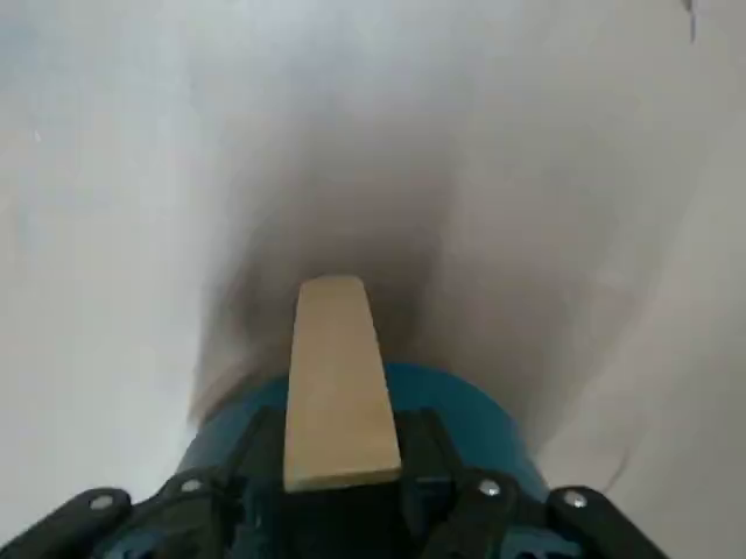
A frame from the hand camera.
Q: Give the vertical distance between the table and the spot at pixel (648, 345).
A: Relative to the table, the height of the spot at pixel (648, 345) is 0.000 metres.
